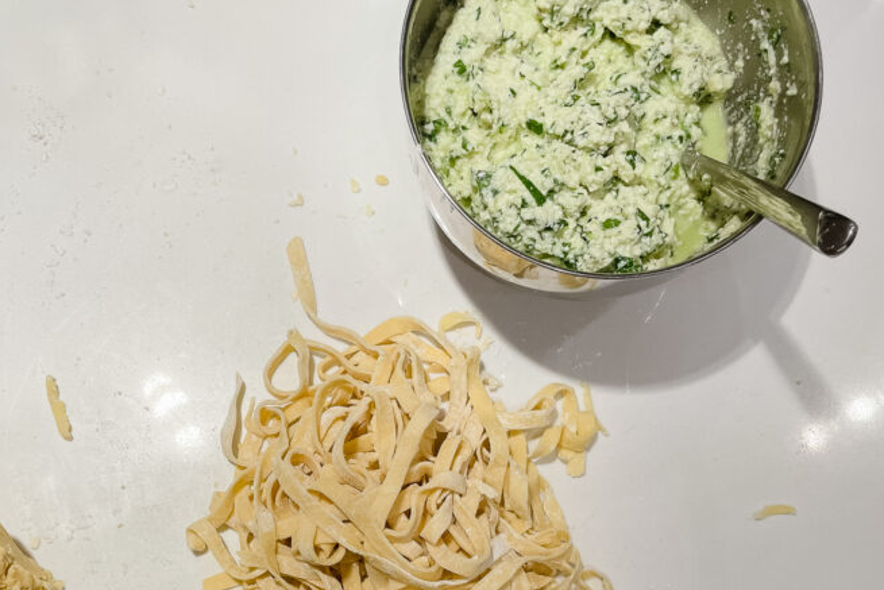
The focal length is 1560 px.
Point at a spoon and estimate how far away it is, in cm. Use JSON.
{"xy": [774, 203], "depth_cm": 51.4}
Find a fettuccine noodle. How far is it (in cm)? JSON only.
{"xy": [398, 511], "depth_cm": 59.1}
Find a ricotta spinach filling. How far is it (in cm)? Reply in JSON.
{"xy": [579, 115], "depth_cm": 55.3}
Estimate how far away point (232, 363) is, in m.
0.611
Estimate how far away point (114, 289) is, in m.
0.609
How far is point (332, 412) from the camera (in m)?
0.605
